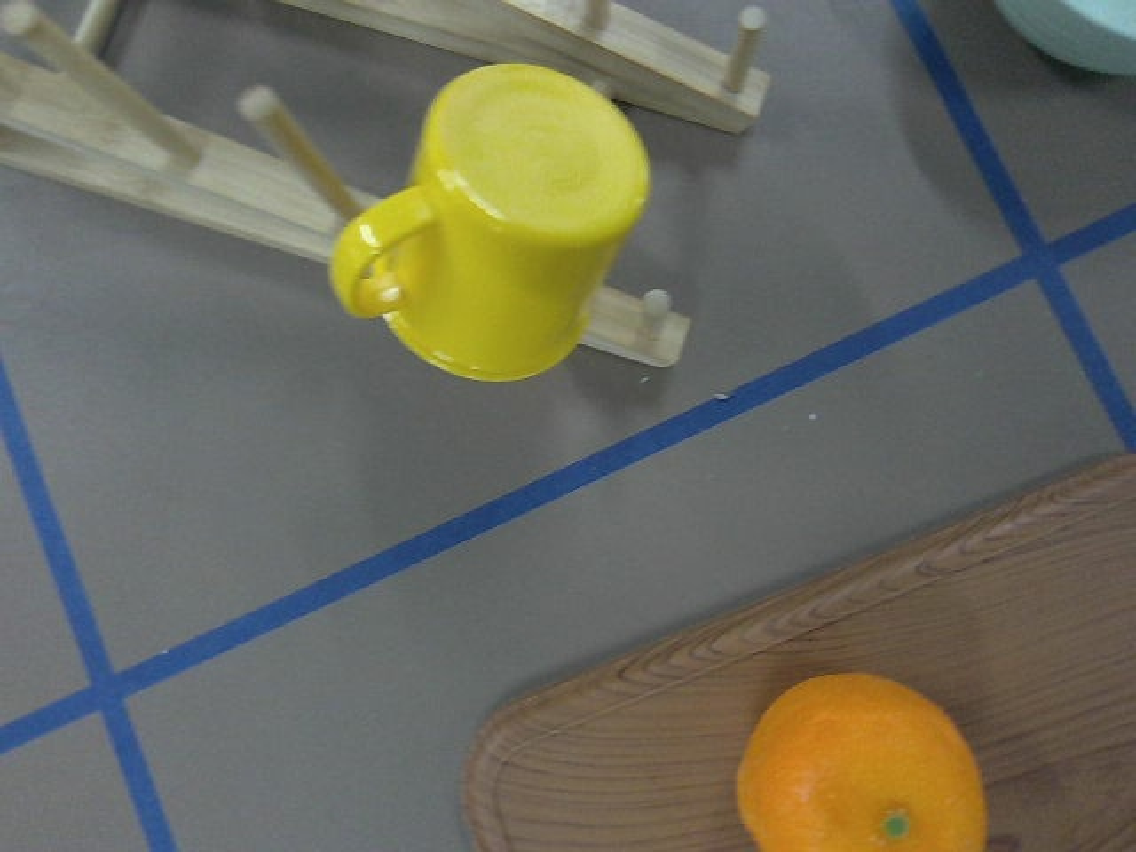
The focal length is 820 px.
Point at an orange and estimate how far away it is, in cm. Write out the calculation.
Position in the image: (858, 764)
Endpoints: (742, 762), (975, 762)
Apparent size = 975 - 742 = 233 px
True size ~ 7.0 cm
Distance = focal length * true size / apparent size = 820 * 7.0 / 233 = 24.6 cm
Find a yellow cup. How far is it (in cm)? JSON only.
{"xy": [483, 261], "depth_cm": 22.6}
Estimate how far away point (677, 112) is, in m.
0.33
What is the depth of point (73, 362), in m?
0.34
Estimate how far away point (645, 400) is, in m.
0.33
